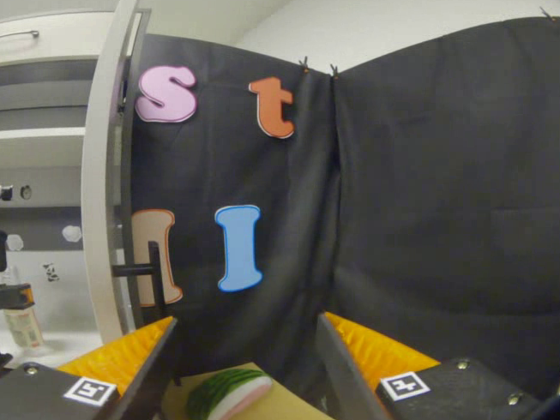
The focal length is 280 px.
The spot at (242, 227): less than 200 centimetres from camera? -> Yes
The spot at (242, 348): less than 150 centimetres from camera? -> Yes
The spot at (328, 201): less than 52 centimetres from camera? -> No
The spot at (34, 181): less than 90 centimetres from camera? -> Yes
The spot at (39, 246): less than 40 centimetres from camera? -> No
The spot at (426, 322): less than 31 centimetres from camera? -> No
